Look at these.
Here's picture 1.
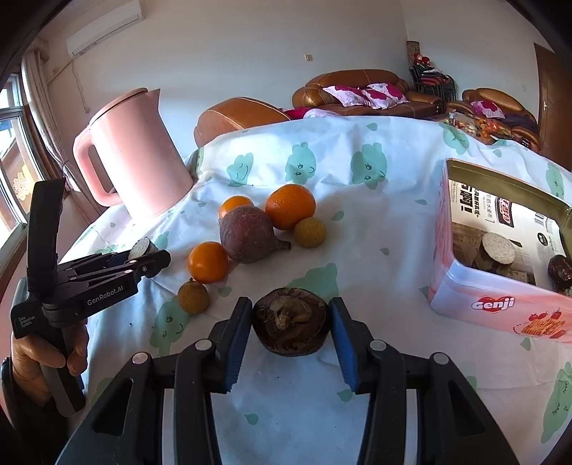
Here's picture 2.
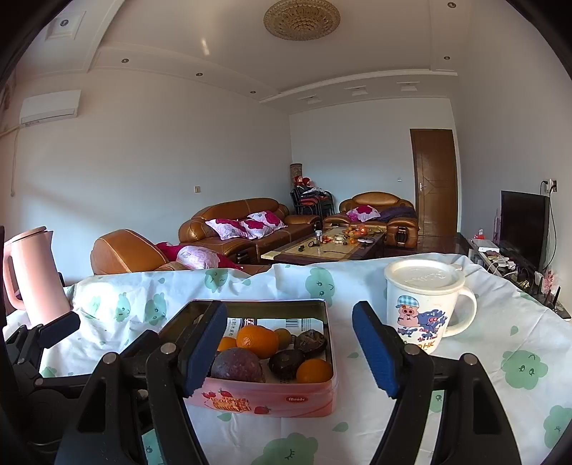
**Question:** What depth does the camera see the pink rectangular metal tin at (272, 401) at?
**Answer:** The camera is 0.150 metres from the pink rectangular metal tin at (272, 401).

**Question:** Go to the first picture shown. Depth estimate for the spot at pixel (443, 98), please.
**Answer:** Roughly 2.229 metres from the viewpoint.

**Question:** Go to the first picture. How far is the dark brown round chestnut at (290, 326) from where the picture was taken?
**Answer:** 0.098 metres from the camera.

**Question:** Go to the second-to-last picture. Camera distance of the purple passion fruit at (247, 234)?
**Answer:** The depth is 0.163 metres.

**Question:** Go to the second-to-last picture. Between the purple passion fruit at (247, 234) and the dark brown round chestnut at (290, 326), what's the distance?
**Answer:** It's about 0.085 metres.

